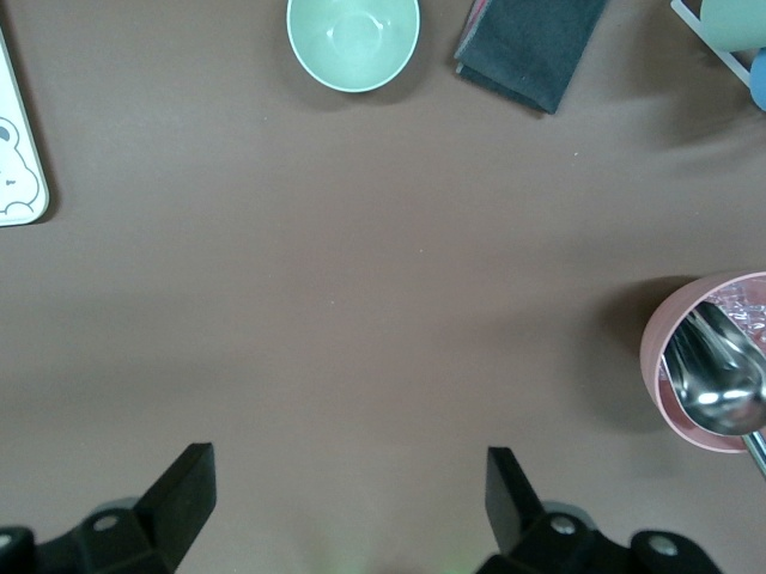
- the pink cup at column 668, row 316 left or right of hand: right
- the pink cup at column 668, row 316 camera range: 0.470 m
